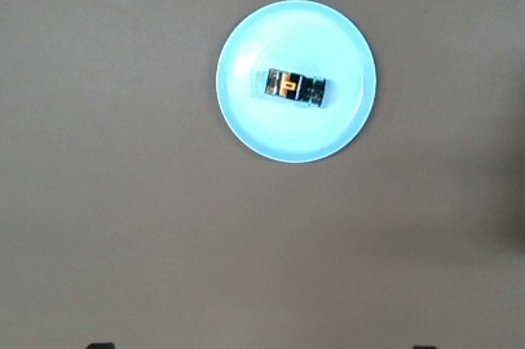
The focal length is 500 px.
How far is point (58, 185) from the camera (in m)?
0.63
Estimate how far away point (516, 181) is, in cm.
61.0
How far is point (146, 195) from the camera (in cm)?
62.8
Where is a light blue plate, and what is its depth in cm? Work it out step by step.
Position in the image: (300, 36)
Edges: (296, 0), (296, 162)
Size in pixels = 162 − 0 = 162 px
Real size ≈ 18.5 cm
Depth = focal length × real size / size in pixels = 500 × 18.5 / 162 = 57.1 cm
